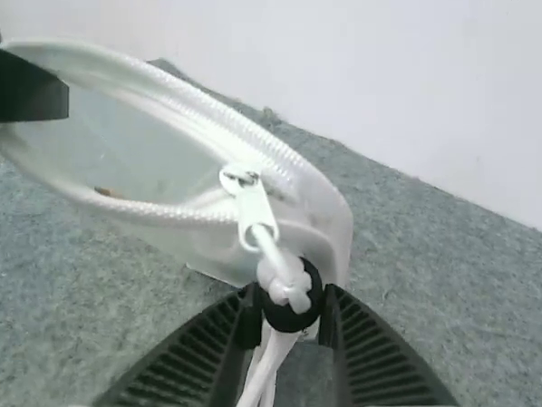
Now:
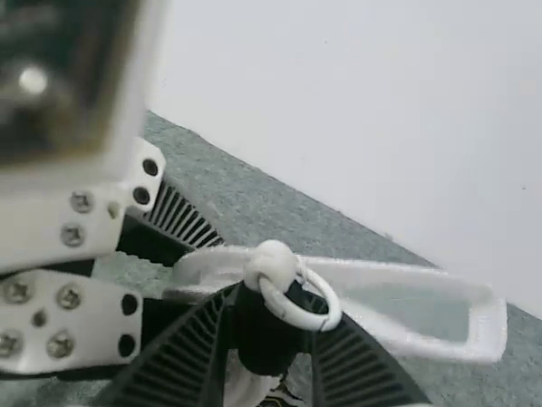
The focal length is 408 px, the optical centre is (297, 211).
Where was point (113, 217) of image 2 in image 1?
moved
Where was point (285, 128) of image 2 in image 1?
[452, 125]
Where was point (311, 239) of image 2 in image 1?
[502, 274]
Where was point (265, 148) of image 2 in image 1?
[425, 152]
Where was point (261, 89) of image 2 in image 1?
[419, 79]
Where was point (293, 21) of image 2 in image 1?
out of view
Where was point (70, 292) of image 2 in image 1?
moved
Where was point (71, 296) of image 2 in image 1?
moved
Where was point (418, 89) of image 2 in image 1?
out of view
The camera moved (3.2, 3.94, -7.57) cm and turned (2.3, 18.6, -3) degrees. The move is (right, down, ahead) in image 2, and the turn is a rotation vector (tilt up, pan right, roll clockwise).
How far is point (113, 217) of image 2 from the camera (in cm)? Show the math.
Same point in image 1: it moved, so can't triangulate
Depth ≈ 12.8 cm
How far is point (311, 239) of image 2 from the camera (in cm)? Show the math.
Same point in image 1: (502, 274)
Lens distortion: small
With the camera's turn undone = (502, 274) rotated by (-2.3, -18.6, 3) degrees = (352, 290)
Parallax in y = 290 − 239 = 51 px
Pixels from centre = 290 − 211 = 79 px
Depth = (focal length × move down − pixels from centre × move ahead) / parallax = (408 × 3.94 − 79 × (-7.57)) / 51 = (1607.52 − (-598.03)) / 51 = 2205.55 / 51 = 43.2 cm
